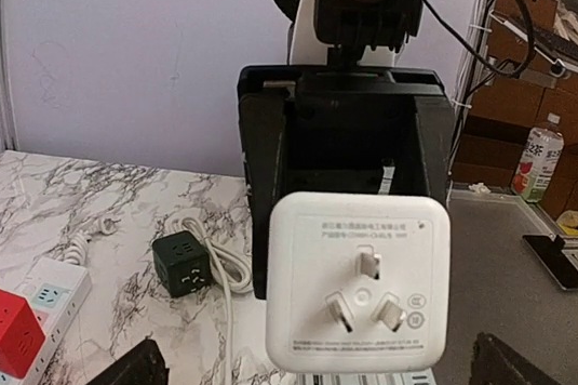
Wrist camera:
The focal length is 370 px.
Which side of the white charger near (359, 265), right or left as the camera sees it, would you poke so that it slides closer to the long white power strip?
Options: left | right
Answer: right
Seen from the camera, does reaching the long white power strip from its right put the hand between the white charger and the long white power strip?
Options: yes | no
Answer: yes
If the only one of the white charger and the long white power strip left unmoved is the one nearest the lens, is the white charger left unmoved?
Options: yes | no
Answer: yes
